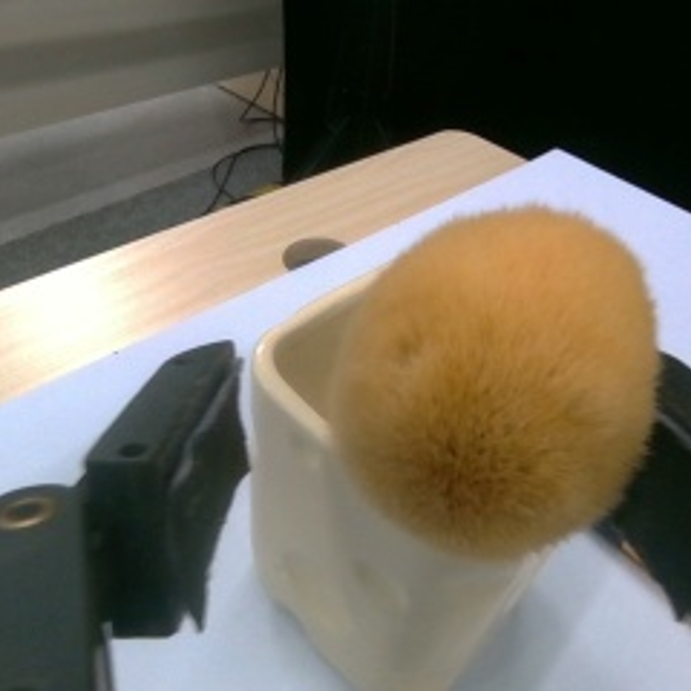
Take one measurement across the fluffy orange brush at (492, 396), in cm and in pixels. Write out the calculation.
Actual size ≈ 4.3 cm
Opposite edges: (454, 551), (540, 208)
Size in pixels = sqrt((540 - 454)^2 + (551 - 208)^2) = 354 px
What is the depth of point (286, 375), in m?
0.164
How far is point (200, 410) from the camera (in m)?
0.084
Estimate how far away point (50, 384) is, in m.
0.277
